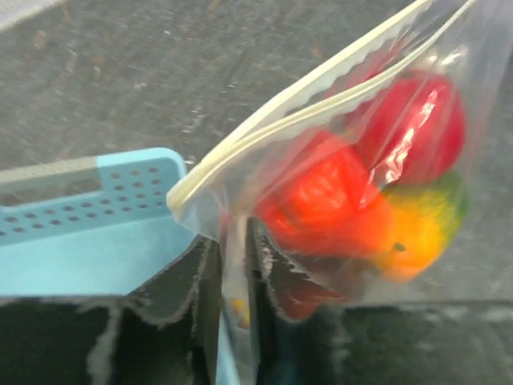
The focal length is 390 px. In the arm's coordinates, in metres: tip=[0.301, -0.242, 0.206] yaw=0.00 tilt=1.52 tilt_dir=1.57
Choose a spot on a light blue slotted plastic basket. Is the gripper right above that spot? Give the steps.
Light blue slotted plastic basket: at (101, 240)
Where the gripper would land: (222, 346)
Offset right in the picture ≈ -0.108 m
Offset up in the picture ≈ 0.086 m
Picture right, in the arm's axes = (cos(yaw), sin(yaw)) = (cos(0.00), sin(0.00)) = (1.000, 0.000)
Picture up, in the arm's axes = (-sin(yaw), cos(yaw)) = (0.000, 1.000)
Move = offset right * picture right + offset up * picture up = -0.108 * (1.000, 0.000) + 0.086 * (0.000, 1.000) = (-0.108, 0.086) m
New position = tip + move = (0.301, -0.242) + (-0.108, 0.086) = (0.193, -0.156) m
Distance to move = sqrt((-0.108)^2 + 0.086^2) = 0.138 m
Lined up (within 0.02 m)? 0.138 >= 0.02, so no
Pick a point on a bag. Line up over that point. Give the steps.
Bag: at (351, 166)
Where the gripper would land: (222, 346)
Offset right in the picture ≈ 0.061 m
Offset up in the picture ≈ 0.047 m
Picture right, in the arm's axes = (cos(yaw), sin(yaw)) = (cos(0.00), sin(0.00)) = (1.000, 0.000)
Picture up, in the arm's axes = (-sin(yaw), cos(yaw)) = (0.000, 1.000)
Move = offset right * picture right + offset up * picture up = 0.061 * (1.000, 0.000) + 0.047 * (0.000, 1.000) = (0.061, 0.047) m
New position = tip + move = (0.301, -0.242) + (0.061, 0.047) = (0.362, -0.195) m
Distance to move = sqrt(0.061^2 + 0.047^2) = 0.077 m
Lined up already (within 0.02 m)? 0.077 >= 0.02, so no
